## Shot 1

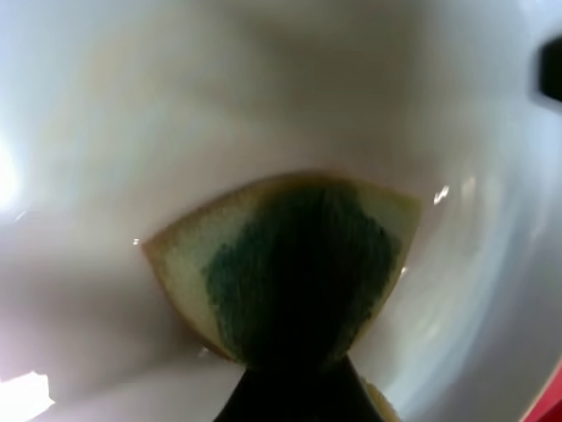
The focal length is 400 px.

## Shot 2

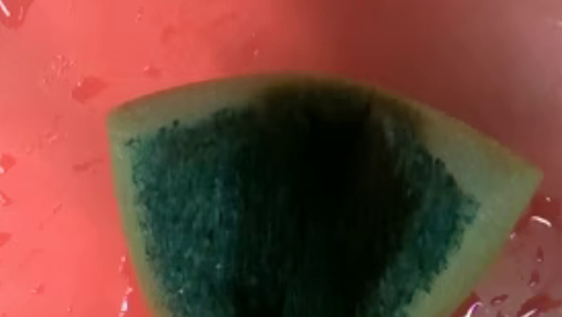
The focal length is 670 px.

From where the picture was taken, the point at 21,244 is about 158 millimetres away.
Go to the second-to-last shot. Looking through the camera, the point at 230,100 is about 78 millimetres away.
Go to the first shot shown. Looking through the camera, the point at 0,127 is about 64 millimetres away.
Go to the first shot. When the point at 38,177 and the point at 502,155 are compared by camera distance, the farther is the point at 502,155.
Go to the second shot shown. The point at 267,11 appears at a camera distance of 151 millimetres.
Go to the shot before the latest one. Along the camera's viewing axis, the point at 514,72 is 103 millimetres out.
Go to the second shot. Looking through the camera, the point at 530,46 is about 172 millimetres away.
